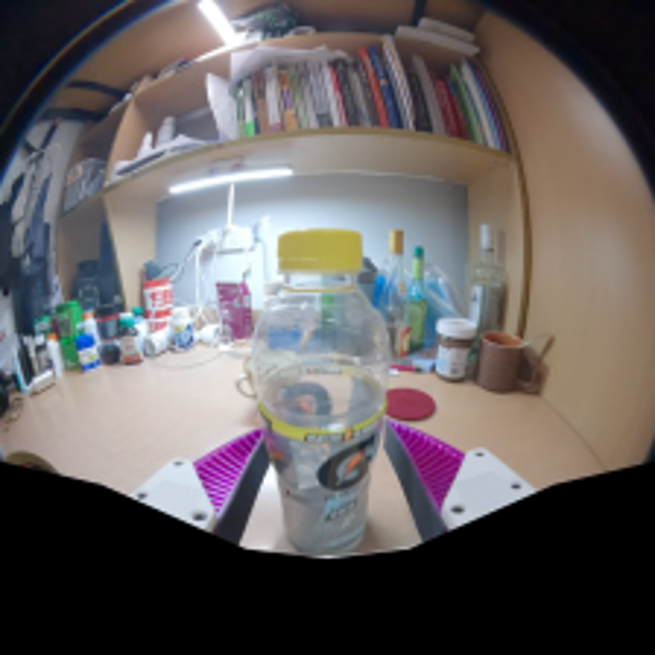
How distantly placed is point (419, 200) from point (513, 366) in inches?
24.61

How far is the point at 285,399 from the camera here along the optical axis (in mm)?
99

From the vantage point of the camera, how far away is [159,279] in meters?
0.668

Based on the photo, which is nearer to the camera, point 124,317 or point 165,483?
point 165,483

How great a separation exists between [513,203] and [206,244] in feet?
2.814

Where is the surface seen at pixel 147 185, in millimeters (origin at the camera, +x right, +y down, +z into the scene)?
(-487, -376, 467)

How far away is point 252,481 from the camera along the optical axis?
0.343ft

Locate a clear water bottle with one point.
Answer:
(317, 381)

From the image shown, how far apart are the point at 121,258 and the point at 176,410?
0.550 meters

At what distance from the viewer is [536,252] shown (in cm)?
36.5

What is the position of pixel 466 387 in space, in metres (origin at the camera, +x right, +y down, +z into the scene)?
(0.260, 0.116, 0.425)

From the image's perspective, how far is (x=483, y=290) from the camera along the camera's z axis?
0.483 m

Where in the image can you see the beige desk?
(118,425)

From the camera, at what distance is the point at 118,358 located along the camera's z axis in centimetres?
48.8

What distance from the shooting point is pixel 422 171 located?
0.552 meters

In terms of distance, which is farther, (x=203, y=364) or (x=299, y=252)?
(x=203, y=364)

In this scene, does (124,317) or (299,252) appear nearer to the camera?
(299,252)

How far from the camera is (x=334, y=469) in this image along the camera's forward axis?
107mm

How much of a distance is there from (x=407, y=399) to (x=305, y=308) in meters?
0.349
